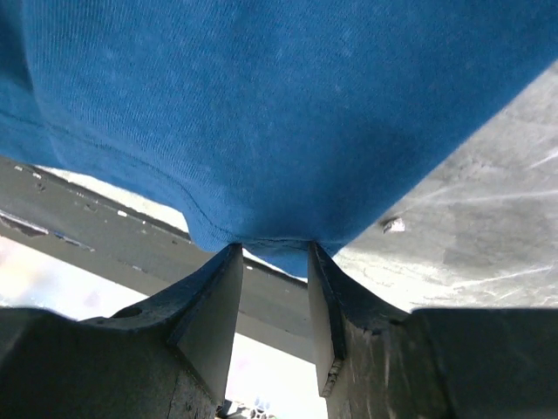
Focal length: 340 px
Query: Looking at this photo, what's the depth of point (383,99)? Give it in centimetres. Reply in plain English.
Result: From the viewpoint of this photo, point (383,99) is 9 centimetres away.
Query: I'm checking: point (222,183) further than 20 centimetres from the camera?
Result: No
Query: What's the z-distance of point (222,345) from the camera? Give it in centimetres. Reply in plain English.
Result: In this image, the depth of point (222,345) is roughly 11 centimetres.
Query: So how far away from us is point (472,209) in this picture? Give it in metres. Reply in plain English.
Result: Along the camera's viewing axis, point (472,209) is 0.12 metres out.
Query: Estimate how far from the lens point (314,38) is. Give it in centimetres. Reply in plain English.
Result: Along the camera's viewing axis, point (314,38) is 8 centimetres out.
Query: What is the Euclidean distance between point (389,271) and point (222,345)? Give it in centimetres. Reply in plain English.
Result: distance from point (389,271) to point (222,345) is roughly 9 centimetres
